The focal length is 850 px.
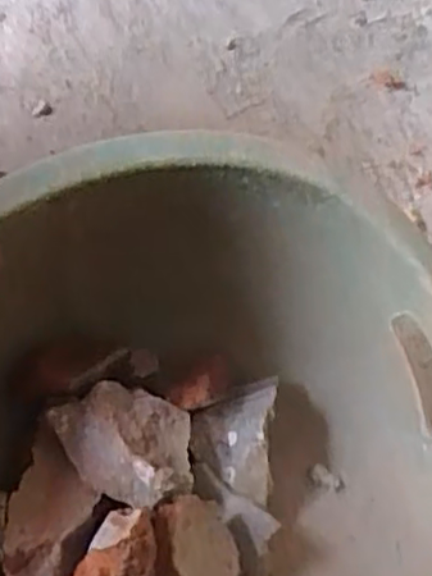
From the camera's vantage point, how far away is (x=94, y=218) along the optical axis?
1.785 ft

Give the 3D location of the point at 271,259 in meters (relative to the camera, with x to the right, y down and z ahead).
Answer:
(0.036, -0.017, 0.582)

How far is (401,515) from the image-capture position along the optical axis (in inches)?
23.09

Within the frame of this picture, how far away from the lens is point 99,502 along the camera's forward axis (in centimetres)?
52.7

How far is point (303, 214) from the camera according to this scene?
0.56 meters

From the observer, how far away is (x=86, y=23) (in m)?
0.82

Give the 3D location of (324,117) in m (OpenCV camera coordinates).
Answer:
(0.094, -0.146, 0.796)

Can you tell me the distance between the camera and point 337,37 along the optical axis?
878mm

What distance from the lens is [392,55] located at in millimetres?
882

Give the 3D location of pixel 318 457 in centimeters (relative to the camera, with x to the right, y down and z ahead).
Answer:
(7.4, 12.3, 61.2)

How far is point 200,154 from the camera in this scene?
52.4 cm

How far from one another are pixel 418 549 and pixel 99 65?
499 mm

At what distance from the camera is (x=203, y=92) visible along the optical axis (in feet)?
2.57

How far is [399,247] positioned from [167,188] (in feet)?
0.50
